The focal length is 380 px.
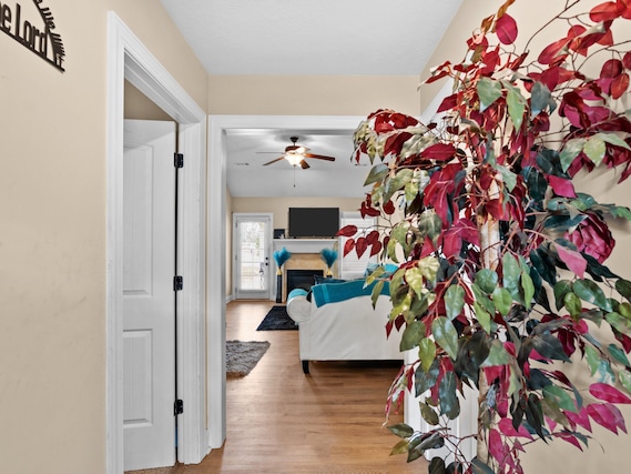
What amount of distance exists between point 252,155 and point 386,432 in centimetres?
506

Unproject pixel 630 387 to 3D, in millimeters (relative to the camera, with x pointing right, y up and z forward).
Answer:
(566, -271, 674)

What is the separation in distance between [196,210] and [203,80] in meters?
0.85

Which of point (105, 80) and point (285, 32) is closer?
point (105, 80)

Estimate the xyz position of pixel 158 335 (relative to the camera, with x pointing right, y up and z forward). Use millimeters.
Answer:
(-942, -591, 2324)

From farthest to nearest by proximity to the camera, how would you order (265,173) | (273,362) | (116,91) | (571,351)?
(265,173) > (273,362) > (116,91) > (571,351)

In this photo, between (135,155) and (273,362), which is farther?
(273,362)

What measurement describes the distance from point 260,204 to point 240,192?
1.74 ft

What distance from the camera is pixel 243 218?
8.81 m

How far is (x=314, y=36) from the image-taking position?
211cm

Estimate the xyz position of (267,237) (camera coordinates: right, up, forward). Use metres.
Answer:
(-1.09, 0.00, 8.81)

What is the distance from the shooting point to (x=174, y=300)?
236 centimetres

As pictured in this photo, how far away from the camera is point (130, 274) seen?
2317 millimetres

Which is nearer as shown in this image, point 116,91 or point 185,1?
point 116,91

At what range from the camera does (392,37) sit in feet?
6.96

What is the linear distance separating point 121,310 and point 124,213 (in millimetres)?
1004

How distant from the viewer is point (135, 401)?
2.31 meters

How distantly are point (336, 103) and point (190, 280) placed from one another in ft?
4.90

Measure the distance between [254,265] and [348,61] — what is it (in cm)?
681

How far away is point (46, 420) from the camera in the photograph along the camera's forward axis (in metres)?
1.08

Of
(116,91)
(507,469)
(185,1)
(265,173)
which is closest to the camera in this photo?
(507,469)

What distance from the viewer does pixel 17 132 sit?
3.23 ft

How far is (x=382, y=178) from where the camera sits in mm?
946
